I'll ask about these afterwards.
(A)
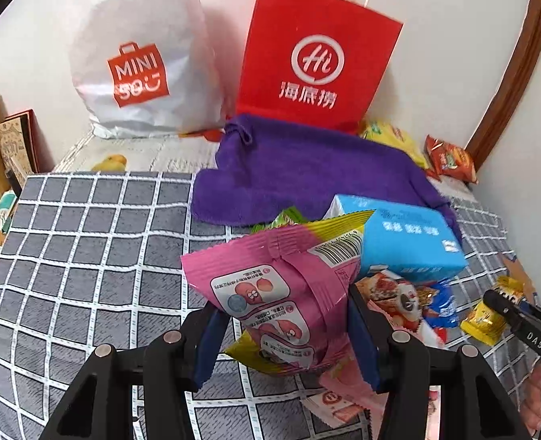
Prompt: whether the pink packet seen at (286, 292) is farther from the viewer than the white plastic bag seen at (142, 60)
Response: no

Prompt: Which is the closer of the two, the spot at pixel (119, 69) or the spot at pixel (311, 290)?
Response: the spot at pixel (311, 290)

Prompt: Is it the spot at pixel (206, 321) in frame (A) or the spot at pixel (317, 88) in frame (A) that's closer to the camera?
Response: the spot at pixel (206, 321) in frame (A)

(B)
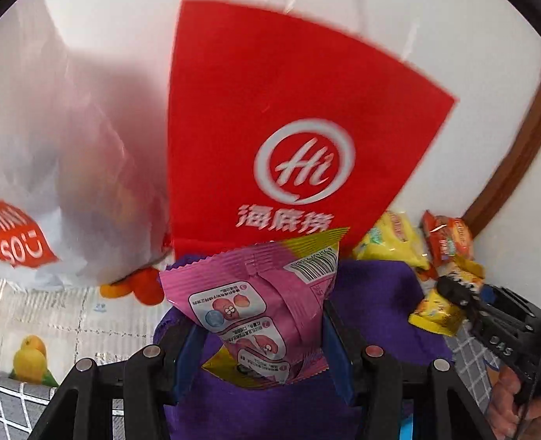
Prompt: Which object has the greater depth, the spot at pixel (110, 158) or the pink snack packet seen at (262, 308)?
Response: the spot at pixel (110, 158)

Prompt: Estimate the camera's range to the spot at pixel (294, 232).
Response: about 25.3 cm

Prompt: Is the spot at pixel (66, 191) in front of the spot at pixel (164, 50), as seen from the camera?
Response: yes

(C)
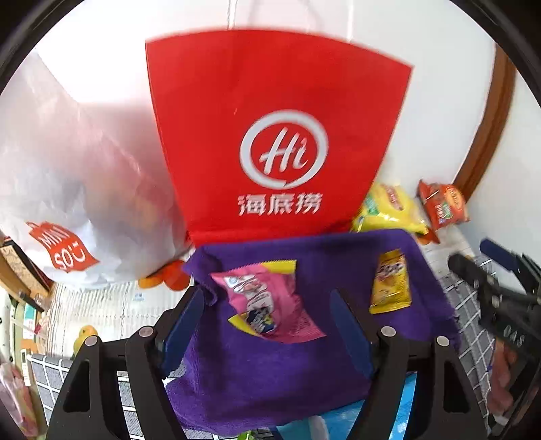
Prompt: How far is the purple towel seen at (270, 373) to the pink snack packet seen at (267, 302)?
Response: about 8.7 cm

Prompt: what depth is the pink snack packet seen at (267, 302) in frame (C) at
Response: about 17.6 cm

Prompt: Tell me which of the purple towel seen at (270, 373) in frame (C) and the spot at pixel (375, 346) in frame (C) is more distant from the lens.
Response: the purple towel seen at (270, 373) in frame (C)

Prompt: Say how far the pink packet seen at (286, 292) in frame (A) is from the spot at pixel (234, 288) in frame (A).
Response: about 2.1 cm

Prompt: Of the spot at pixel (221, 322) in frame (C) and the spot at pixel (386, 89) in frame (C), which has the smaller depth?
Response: the spot at pixel (386, 89) in frame (C)

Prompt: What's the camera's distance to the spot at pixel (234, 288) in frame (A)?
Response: about 9.3 cm

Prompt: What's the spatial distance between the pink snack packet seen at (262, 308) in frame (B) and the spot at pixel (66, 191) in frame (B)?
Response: about 15.3 cm

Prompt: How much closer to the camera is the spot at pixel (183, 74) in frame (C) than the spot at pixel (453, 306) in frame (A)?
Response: 7.0 cm

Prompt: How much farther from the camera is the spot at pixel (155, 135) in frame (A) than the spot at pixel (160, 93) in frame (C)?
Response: 24.5 cm

